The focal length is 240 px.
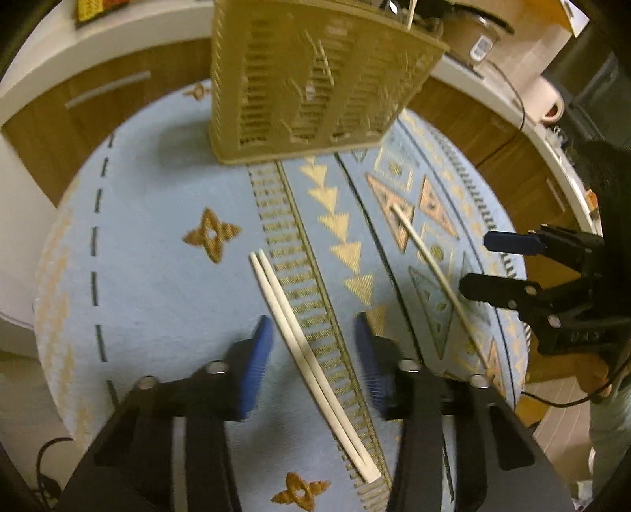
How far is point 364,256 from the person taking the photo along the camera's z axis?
0.195 meters

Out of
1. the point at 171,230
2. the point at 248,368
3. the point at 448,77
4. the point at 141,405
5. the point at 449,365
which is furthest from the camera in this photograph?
the point at 448,77

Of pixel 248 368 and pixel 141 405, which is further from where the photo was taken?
pixel 248 368

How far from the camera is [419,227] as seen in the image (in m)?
0.224

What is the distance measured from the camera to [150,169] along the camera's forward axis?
170mm

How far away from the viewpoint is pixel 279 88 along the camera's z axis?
0.441ft

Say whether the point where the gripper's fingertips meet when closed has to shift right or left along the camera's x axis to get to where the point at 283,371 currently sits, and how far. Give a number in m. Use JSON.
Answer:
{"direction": "left", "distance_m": 0.021}

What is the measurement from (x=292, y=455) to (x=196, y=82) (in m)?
0.429

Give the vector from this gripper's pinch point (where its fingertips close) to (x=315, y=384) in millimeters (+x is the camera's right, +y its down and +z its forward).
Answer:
(0, 48, 17)

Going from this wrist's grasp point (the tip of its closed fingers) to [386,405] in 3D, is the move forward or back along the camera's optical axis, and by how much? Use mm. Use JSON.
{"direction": "back", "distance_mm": 68}

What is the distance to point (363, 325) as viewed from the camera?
10.7 cm

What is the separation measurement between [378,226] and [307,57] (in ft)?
0.495

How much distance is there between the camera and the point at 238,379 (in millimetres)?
71

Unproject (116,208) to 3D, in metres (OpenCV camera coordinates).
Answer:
(-0.166, -0.044, 0.150)

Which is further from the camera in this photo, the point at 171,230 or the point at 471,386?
the point at 171,230

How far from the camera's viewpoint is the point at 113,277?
0.133 m

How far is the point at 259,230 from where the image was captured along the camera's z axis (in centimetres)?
17.8

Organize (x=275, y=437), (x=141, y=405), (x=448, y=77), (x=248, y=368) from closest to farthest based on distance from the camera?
1. (x=141, y=405)
2. (x=248, y=368)
3. (x=275, y=437)
4. (x=448, y=77)

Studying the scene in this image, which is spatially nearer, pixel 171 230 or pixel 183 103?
pixel 171 230

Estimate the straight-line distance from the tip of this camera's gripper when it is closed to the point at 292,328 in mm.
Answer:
34

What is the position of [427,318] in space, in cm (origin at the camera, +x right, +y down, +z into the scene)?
(9.7, 5.0, 19.1)

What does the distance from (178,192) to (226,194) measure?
0.042 meters

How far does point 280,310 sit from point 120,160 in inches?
8.33

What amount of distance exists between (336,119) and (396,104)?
2.64 inches

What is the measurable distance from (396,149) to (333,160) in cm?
9.6

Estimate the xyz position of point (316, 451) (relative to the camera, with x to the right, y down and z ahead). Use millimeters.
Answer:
(0, 132, 130)

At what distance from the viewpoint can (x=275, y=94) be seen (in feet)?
0.457
